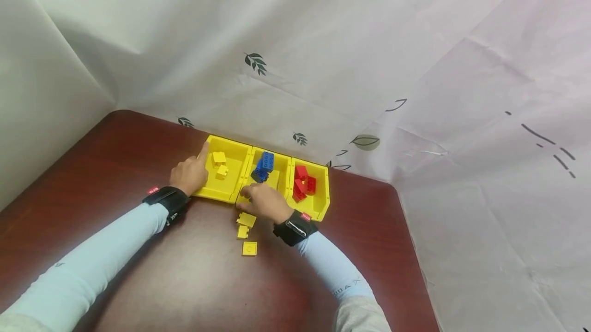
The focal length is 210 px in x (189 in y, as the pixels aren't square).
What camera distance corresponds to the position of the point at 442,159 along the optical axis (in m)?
0.660

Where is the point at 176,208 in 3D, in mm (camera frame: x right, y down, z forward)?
(-228, 89, 411)

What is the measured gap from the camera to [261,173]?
1.969 ft

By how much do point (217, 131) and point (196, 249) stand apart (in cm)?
38.4

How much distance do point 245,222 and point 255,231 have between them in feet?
0.121

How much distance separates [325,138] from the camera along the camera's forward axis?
2.198 feet

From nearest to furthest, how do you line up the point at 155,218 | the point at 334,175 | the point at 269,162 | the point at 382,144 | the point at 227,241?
the point at 155,218
the point at 227,241
the point at 269,162
the point at 382,144
the point at 334,175

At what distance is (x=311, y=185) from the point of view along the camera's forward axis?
67.6 cm

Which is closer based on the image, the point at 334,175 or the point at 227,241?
the point at 227,241

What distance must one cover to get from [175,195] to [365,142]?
0.546 meters

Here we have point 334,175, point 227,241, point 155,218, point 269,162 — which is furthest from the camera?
point 334,175

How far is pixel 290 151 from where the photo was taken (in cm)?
72.5

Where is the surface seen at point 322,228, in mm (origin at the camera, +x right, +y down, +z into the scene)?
(84, 206, 643)

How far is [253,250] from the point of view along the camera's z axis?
1.636 feet

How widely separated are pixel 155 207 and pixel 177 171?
113 millimetres

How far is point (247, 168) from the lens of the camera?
21.98 inches

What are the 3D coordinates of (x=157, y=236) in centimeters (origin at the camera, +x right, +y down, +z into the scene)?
(-28.8, 16.3, 44.6)

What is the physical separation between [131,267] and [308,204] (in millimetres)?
436

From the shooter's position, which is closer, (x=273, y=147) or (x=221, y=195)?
(x=221, y=195)

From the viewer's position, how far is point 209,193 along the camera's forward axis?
50.9 cm

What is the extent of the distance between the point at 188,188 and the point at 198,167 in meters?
0.061

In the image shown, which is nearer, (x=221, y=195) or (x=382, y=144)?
(x=221, y=195)

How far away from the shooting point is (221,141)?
1.937 ft
